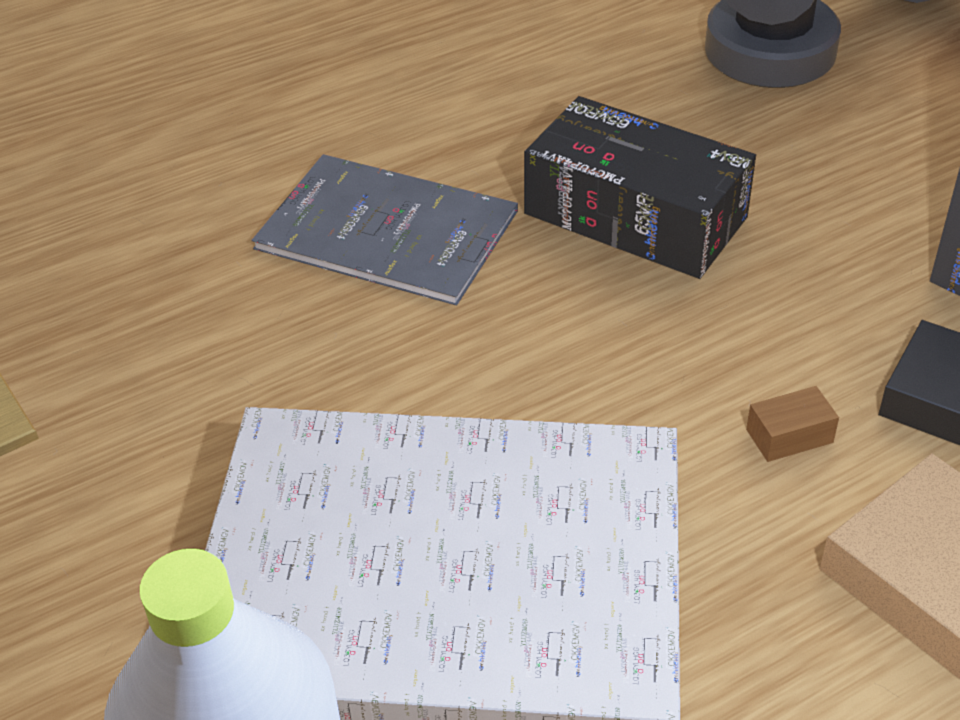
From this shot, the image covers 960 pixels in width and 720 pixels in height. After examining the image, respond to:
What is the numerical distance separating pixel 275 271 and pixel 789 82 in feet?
1.57

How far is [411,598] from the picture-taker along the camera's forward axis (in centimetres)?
79.1

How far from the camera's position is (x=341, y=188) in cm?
112.7

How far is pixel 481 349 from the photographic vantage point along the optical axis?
100.7 centimetres

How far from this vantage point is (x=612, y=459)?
85.9 centimetres

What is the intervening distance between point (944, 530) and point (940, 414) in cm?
10.7

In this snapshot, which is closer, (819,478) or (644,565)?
(644,565)

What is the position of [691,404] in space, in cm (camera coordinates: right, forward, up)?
(14.4, 96.4, -3.0)

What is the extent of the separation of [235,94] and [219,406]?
0.38 metres

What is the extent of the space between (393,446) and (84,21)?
67.3 cm

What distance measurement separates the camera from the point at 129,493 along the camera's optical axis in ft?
3.02

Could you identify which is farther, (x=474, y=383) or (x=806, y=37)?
(x=806, y=37)

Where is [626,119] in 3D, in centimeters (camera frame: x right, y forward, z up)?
(11.3, 109.3, 18.6)

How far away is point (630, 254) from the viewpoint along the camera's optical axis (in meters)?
1.07

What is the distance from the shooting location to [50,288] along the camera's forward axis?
41.94 inches

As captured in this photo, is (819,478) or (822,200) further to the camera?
(822,200)

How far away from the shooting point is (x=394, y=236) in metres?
1.08
